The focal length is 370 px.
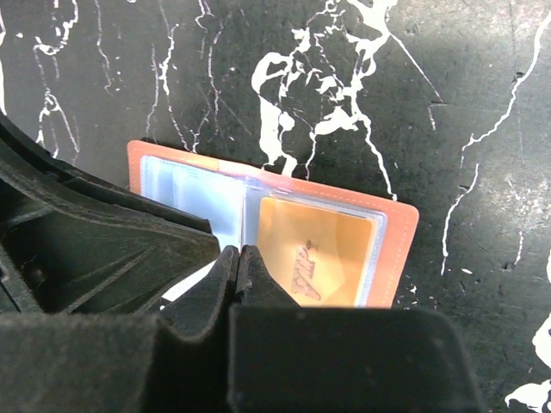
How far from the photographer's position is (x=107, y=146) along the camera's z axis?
0.733 feet

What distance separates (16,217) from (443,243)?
0.555 ft

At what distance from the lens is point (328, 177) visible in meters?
0.181

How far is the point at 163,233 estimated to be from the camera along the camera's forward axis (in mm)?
155

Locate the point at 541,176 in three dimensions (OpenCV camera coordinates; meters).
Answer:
(0.104, -0.012, 0.149)

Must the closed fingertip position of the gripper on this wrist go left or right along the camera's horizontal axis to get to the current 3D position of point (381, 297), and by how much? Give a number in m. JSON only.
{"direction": "right", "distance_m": 0.066}

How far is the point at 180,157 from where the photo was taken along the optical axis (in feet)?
0.672

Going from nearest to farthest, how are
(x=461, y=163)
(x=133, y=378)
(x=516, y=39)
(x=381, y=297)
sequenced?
(x=133, y=378)
(x=516, y=39)
(x=461, y=163)
(x=381, y=297)

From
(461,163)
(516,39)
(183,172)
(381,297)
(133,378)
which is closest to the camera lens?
(133,378)

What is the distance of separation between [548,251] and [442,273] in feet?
0.137

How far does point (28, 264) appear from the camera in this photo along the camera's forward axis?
4.87 inches

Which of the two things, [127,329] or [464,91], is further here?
[464,91]

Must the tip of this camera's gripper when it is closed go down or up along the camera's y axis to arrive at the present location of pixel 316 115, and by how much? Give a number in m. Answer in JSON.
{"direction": "up", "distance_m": 0.061}

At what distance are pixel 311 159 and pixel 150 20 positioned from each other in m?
0.107

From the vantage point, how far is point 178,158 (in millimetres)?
205

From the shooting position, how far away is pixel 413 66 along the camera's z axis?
15.1cm

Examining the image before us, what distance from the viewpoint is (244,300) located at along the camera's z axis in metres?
0.088

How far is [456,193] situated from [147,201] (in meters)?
0.136

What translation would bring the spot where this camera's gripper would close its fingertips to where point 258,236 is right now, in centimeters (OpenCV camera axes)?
(0.5, -0.3, 4.8)

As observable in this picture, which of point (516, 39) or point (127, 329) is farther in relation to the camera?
point (516, 39)

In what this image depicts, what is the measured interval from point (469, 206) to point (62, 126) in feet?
0.769

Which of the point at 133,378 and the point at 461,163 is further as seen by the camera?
the point at 461,163

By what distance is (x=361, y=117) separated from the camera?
0.165m

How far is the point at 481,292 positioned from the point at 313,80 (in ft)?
0.405

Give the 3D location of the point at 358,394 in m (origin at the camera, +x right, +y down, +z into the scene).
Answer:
(0.007, 0.015, 0.030)

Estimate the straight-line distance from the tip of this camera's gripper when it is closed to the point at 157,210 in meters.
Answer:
0.047

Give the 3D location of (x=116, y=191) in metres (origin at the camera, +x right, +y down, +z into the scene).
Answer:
(-0.069, -0.007, 0.159)
